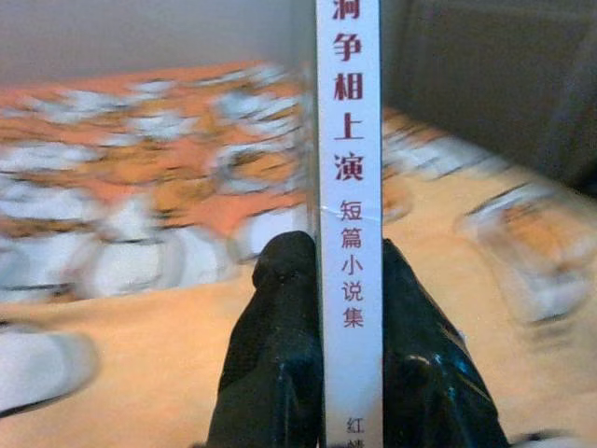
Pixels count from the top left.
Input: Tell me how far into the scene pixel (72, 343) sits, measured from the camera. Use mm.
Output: Its depth is about 312 mm.
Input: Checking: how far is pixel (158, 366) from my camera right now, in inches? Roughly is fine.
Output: Approximately 12 in.
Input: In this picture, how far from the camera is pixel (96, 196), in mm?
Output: 568 mm from the camera.
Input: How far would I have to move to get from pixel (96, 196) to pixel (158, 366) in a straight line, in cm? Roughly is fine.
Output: That's roughly 36 cm.
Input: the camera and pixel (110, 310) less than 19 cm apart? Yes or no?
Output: No
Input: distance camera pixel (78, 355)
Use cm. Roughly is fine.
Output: It's roughly 30 cm from the lens.
